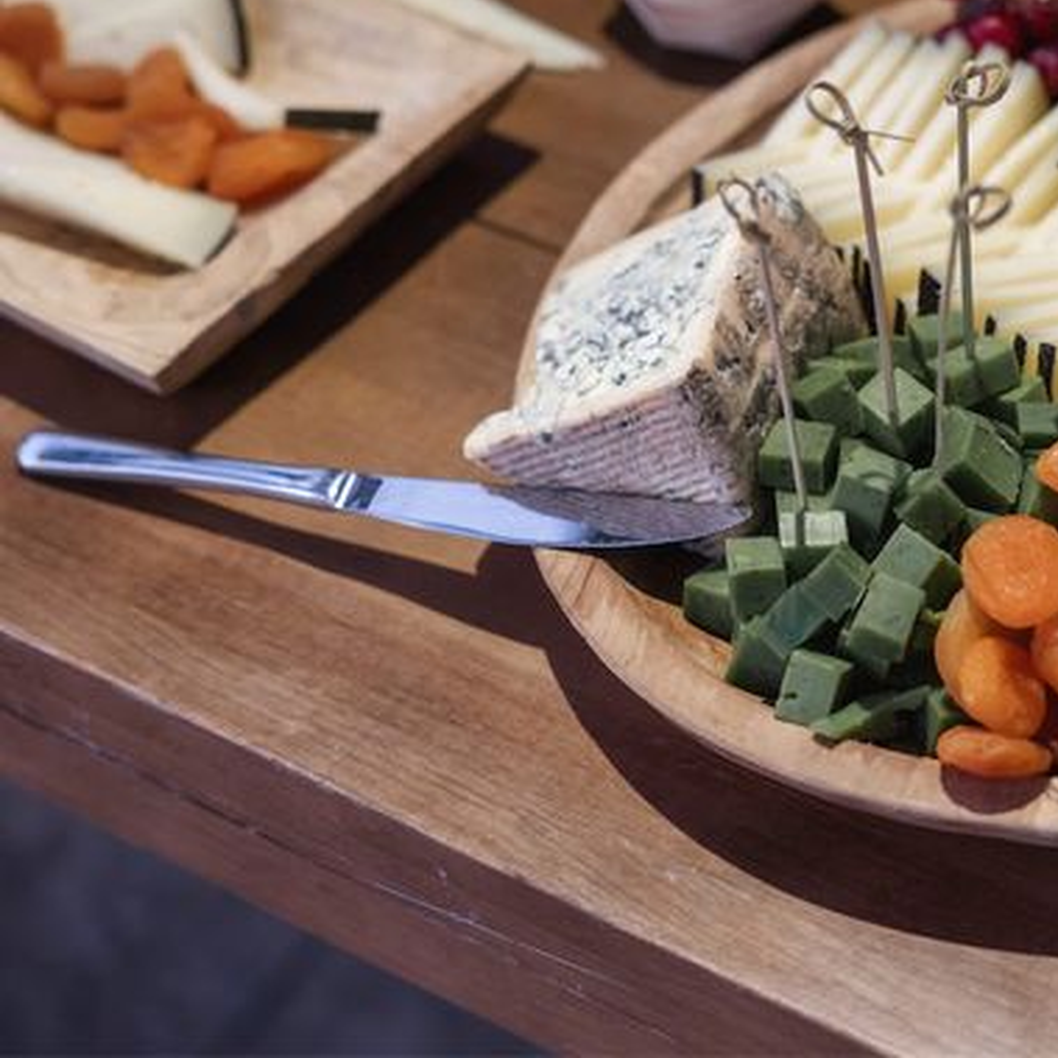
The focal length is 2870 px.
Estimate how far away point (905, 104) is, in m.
1.005
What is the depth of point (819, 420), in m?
0.883
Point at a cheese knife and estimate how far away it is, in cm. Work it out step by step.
Location: (392, 498)
Endpoints: (18, 453), (743, 520)
Span in the image = sqrt((743 - 18)^2 + (520 - 453)^2) = 728 px
True span ≈ 23.0 cm
Depth = focal length * true span / span in the image = 2870 * 23.0 / 728 = 90.7 cm
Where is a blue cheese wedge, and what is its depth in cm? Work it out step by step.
Location: (671, 355)
Endpoints: (509, 478), (824, 241)
Span in the image = sqrt((824 - 509)^2 + (478 - 241)^2) = 394 px
True span ≈ 12.1 cm
Depth = focal length * true span / span in the image = 2870 * 12.1 / 394 = 88.1 cm
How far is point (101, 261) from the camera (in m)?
1.032
